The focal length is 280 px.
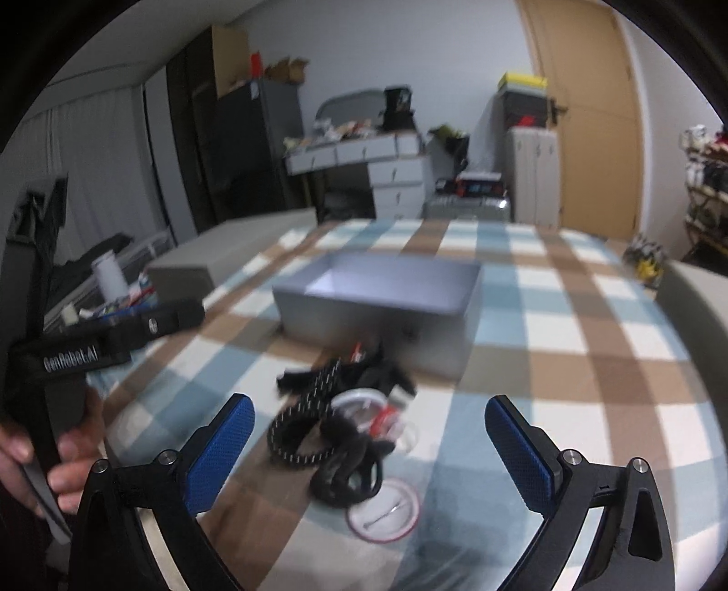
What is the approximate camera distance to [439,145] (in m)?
1.68

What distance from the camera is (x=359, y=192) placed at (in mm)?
1987

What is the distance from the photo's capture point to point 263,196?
190.8cm

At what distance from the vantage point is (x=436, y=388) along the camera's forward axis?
0.21 metres

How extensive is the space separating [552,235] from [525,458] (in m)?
0.56

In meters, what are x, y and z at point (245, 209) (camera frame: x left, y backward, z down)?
(1.051, -2.052, -0.889)

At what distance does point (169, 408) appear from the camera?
21.5 centimetres

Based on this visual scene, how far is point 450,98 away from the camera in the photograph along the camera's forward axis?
58.54 inches

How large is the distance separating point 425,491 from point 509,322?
0.19 m

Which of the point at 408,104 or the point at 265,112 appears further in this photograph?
the point at 265,112

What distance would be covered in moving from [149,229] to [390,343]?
352.3 centimetres

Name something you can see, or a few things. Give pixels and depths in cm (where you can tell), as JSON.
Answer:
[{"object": "black beaded bracelet", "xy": [300, 432]}, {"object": "round white badge", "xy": [382, 505], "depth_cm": 13.7}]

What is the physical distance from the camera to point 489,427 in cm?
10.2

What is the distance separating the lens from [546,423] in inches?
6.30

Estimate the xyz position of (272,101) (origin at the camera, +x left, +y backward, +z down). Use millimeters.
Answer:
(729, -1524, -1585)

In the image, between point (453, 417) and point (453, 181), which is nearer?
point (453, 417)

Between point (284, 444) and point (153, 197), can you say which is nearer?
point (284, 444)

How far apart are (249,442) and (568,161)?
2.30 meters
